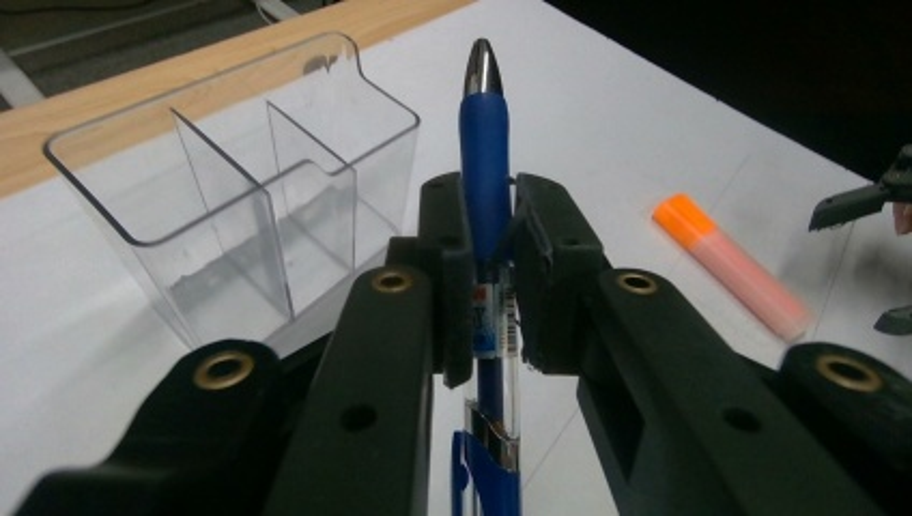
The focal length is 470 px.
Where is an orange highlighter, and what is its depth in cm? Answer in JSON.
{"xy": [678, 216], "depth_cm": 31.6}
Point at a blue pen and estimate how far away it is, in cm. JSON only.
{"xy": [485, 446], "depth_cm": 8.8}
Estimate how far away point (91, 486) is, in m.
0.04
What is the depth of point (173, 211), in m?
0.20
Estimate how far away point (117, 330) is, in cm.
22.1
